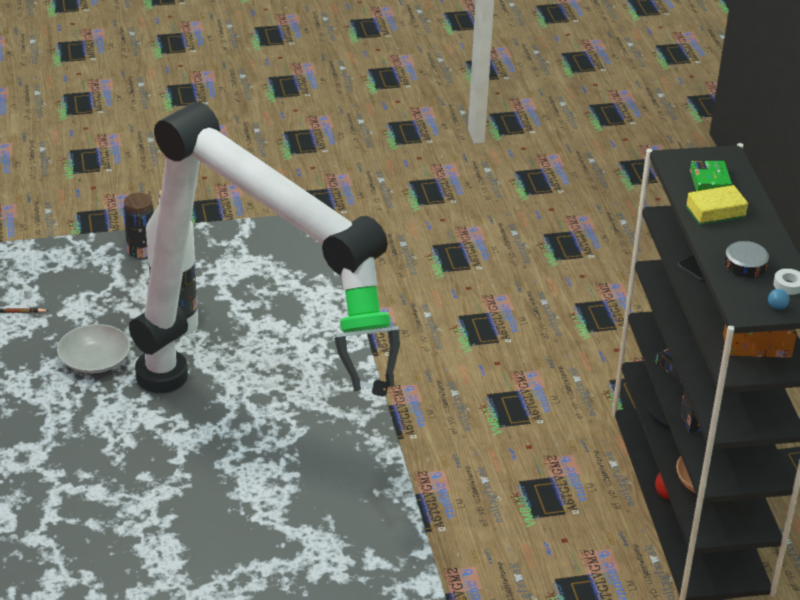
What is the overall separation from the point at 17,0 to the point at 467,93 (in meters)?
1.555

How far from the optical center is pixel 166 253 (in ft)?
10.439

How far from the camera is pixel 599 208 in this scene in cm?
514.2

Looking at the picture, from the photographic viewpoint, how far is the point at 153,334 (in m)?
3.308

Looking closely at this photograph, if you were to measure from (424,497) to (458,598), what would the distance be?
0.319m

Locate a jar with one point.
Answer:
(137, 223)

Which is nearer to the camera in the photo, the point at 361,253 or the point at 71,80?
the point at 361,253

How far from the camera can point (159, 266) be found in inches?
126.37

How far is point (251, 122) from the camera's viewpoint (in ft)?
17.864

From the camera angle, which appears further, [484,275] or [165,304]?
[484,275]

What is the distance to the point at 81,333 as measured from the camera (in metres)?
3.498

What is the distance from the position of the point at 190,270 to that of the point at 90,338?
24.2cm

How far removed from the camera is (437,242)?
499.3cm

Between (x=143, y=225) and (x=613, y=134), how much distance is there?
214.7cm

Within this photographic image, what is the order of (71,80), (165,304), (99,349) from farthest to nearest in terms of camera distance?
(71,80), (99,349), (165,304)

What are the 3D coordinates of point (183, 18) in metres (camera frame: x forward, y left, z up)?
(5.925, 0.705, 0.917)

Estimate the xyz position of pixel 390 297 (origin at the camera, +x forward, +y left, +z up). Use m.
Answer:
(4.794, 0.025, 0.007)

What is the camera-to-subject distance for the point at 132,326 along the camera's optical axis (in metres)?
3.341
